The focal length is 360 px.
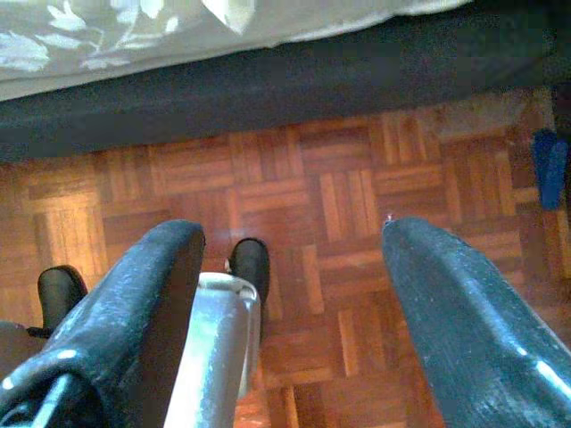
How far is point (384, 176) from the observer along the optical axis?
2.201 feet

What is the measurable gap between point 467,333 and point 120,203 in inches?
27.37

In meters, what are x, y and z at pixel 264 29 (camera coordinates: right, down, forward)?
(-0.015, -0.162, 0.318)

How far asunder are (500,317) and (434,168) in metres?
0.67

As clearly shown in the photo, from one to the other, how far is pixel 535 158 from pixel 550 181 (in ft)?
0.17

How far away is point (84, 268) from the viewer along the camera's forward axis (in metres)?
0.68

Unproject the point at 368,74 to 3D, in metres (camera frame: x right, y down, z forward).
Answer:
(0.097, -0.152, 0.397)

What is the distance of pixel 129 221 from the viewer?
672 mm

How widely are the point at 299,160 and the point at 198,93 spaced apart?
30.1cm

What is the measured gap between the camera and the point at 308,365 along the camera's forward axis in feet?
2.22

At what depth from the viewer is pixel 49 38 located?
30.2 centimetres

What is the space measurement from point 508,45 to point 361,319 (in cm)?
49.1

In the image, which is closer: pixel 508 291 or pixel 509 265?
pixel 508 291

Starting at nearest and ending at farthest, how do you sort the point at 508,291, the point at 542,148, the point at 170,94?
the point at 508,291 → the point at 170,94 → the point at 542,148

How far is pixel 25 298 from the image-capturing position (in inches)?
26.53

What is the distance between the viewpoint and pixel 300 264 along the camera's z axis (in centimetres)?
67.4

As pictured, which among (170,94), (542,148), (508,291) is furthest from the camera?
(542,148)

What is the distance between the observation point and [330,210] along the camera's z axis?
2.205 feet

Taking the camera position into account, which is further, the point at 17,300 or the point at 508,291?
the point at 17,300

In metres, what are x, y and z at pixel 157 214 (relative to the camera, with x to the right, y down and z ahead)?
(-0.234, 0.007, 0.672)

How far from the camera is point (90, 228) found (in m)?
0.67

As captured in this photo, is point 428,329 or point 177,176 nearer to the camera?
point 428,329

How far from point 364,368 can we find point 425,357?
669mm
